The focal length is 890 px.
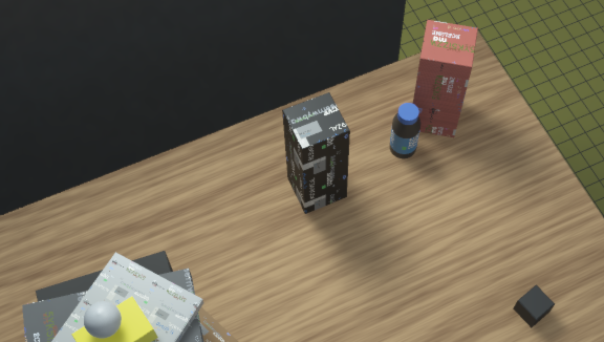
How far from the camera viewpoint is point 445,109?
131.3cm

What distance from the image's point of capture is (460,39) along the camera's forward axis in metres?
1.228

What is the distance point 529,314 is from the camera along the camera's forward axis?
120.9 centimetres

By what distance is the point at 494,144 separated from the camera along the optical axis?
4.497ft

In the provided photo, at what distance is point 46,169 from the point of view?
1730 millimetres

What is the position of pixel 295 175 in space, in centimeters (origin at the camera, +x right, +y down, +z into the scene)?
(-1.0, 0.7, 127.5)

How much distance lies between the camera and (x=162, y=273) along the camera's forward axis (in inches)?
46.93

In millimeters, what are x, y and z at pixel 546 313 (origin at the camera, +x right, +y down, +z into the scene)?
(341, 198, 1223)

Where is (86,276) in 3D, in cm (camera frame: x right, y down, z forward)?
(-28.3, 13.9, 119.3)

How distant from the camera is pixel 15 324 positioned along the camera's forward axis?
125.5 centimetres

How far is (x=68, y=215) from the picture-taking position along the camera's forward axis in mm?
1331

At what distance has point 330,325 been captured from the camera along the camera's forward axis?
4.073 feet
